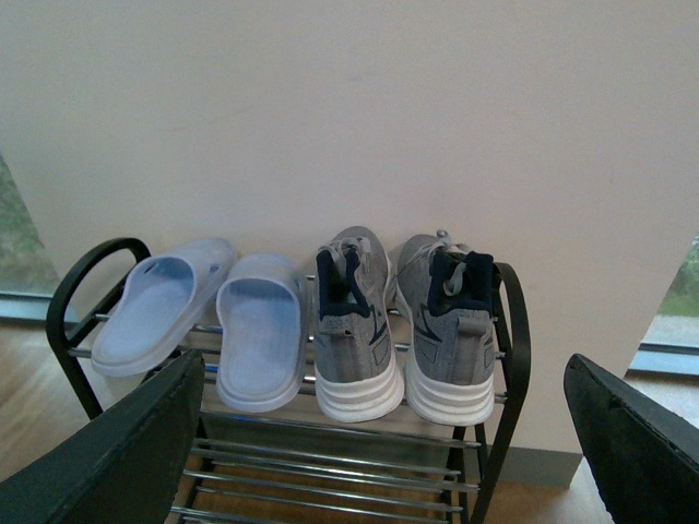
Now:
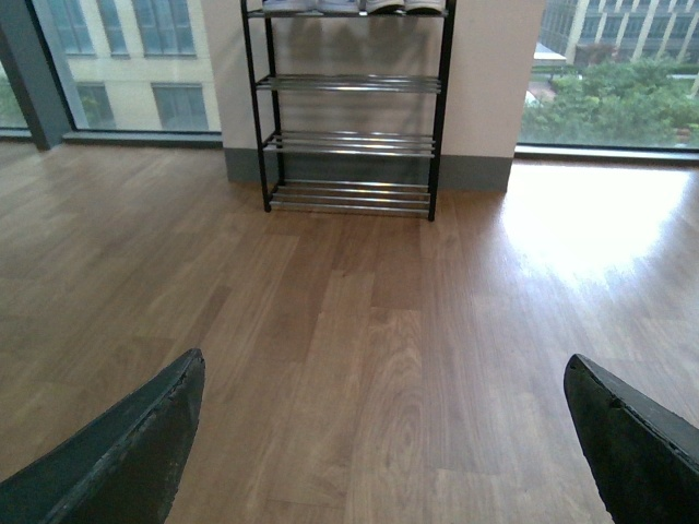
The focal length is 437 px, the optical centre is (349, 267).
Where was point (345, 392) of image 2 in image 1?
hidden
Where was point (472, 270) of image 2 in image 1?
hidden
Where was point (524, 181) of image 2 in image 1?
hidden
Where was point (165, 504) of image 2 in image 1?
on the gripper
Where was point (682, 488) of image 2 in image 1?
on the gripper
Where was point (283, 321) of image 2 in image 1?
hidden
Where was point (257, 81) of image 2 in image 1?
hidden
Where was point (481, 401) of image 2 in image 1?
hidden
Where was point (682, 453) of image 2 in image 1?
on the gripper
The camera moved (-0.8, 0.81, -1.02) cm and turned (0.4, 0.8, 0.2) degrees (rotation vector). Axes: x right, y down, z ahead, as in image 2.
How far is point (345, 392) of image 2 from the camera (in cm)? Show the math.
In image 1: hidden, so can't triangulate
Depth ~ 75.6 cm
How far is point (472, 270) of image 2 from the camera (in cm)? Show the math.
In image 1: hidden, so can't triangulate
Depth ~ 108.2 cm
